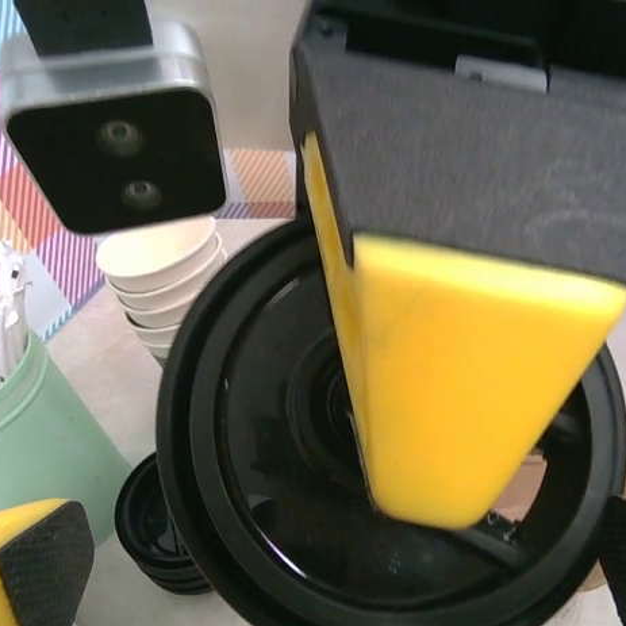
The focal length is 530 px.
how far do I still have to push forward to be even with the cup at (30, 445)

Along the gripper's pointing direction, the cup at (30, 445) lies ahead of the fingertips by 200 mm.

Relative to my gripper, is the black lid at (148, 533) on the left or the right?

With respect to the fingers, the black lid at (148, 533) is located on the left.

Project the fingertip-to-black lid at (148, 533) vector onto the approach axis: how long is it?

The approach depth from the fingertips to the black lid at (148, 533) is about 178 mm.

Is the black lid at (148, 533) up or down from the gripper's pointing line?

For pointing at the black lid at (148, 533), the required vertical shift in the gripper frame is down.

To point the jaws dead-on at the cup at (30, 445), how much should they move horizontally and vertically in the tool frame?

To line the gripper up with the cup at (30, 445) in its own frame, it should move 197 mm left and 142 mm down.

